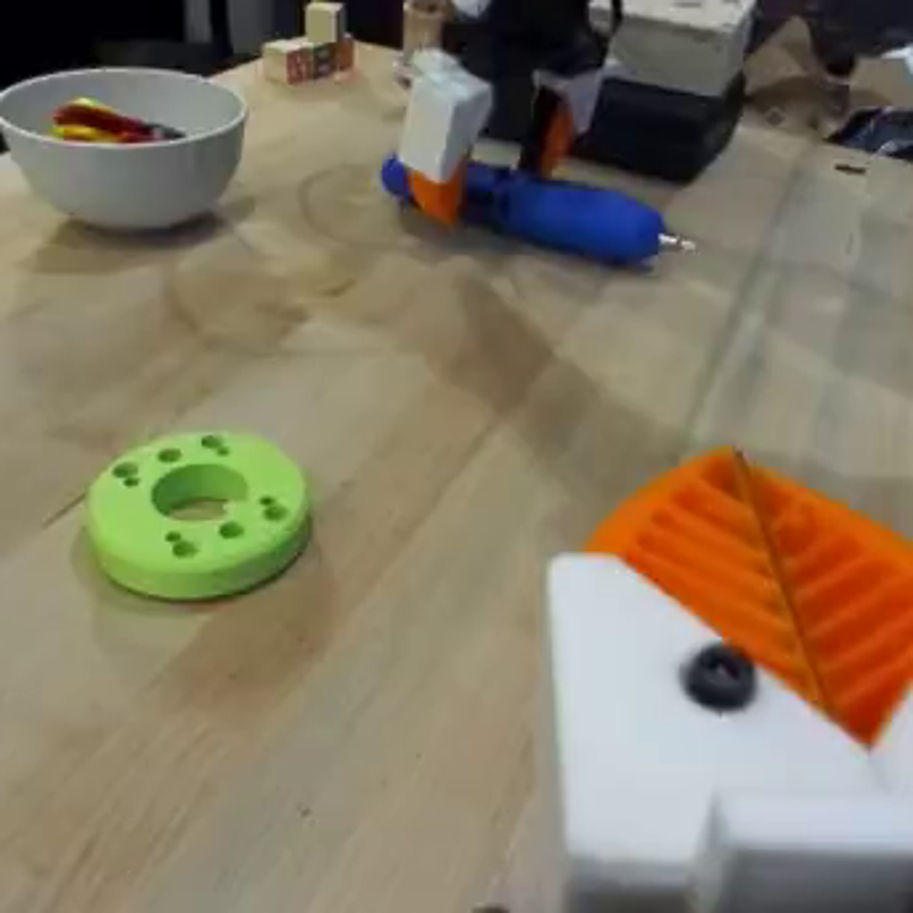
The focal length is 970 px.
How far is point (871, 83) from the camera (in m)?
1.130
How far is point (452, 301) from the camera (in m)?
0.594
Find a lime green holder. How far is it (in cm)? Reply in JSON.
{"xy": [200, 500], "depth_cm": 41.7}
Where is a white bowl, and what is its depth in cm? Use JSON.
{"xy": [123, 184], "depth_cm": 57.0}
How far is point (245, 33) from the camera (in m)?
2.455
